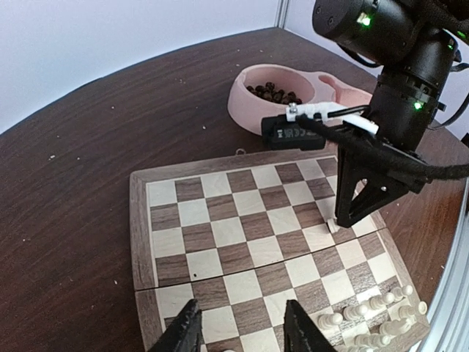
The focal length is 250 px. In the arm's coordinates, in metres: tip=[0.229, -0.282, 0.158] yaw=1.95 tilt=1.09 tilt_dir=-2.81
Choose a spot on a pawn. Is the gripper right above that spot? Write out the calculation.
Pawn: at (327, 320)
Where the gripper would land: (230, 331)
Offset right in the image ≈ 0.085 m
Offset up in the image ≈ 0.005 m
Image right, in the arm's axes = (cos(yaw), sin(yaw)) = (cos(1.95), sin(1.95)) = (-0.370, 0.929)
Image up, in the arm's axes = (-sin(yaw), cos(yaw)) = (-0.929, -0.370)
Move = offset right * image right + offset up * image up = 0.085 * (-0.370, 0.929) + 0.005 * (-0.929, -0.370) = (-0.036, 0.077) m
Goal = tip + move = (0.229, -0.282) + (-0.036, 0.077) = (0.193, -0.205) m
Distance to move = sqrt((-0.036)^2 + 0.077^2) = 0.085 m
Lined up (within 0.02 m)? 0.085 >= 0.02, so no
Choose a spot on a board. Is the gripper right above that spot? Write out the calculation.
Board: at (230, 234)
Where the gripper would land: (230, 331)
Offset right in the image ≈ -0.003 m
Offset up in the image ≈ 0.096 m
Image right, in the arm's axes = (cos(yaw), sin(yaw)) = (cos(1.95), sin(1.95)) = (-0.370, 0.929)
Image up, in the arm's axes = (-sin(yaw), cos(yaw)) = (-0.929, -0.370)
Move = offset right * image right + offset up * image up = -0.003 * (-0.370, 0.929) + 0.096 * (-0.929, -0.370) = (-0.088, -0.038) m
Goal = tip + move = (0.229, -0.282) + (-0.088, -0.038) = (0.141, -0.320) m
Distance to move = sqrt((-0.088)^2 + (-0.038)^2) = 0.096 m
Lined up (within 0.02 m)? 0.096 >= 0.02, so no
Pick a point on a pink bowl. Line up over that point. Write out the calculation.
Pink bowl: at (315, 87)
Where the gripper would land: (230, 331)
Offset right in the image ≈ 0.130 m
Offset up in the image ≈ 0.351 m
Image right, in the arm's axes = (cos(yaw), sin(yaw)) = (cos(1.95), sin(1.95)) = (-0.370, 0.929)
Image up, in the arm's axes = (-sin(yaw), cos(yaw)) = (-0.929, -0.370)
Move = offset right * image right + offset up * image up = 0.130 * (-0.370, 0.929) + 0.351 * (-0.929, -0.370) = (-0.374, -0.009) m
Goal = tip + move = (0.229, -0.282) + (-0.374, -0.009) = (-0.145, -0.291) m
Distance to move = sqrt((-0.374)^2 + (-0.009)^2) = 0.374 m
Lined up before the move (within 0.02 m)? 0.374 >= 0.02, so no
